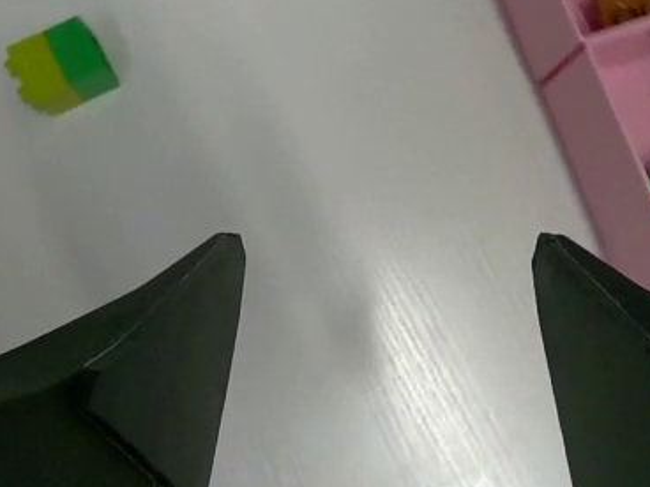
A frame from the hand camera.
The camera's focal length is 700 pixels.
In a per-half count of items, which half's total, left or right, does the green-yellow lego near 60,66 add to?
left
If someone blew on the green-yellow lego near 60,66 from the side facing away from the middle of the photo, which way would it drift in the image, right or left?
right
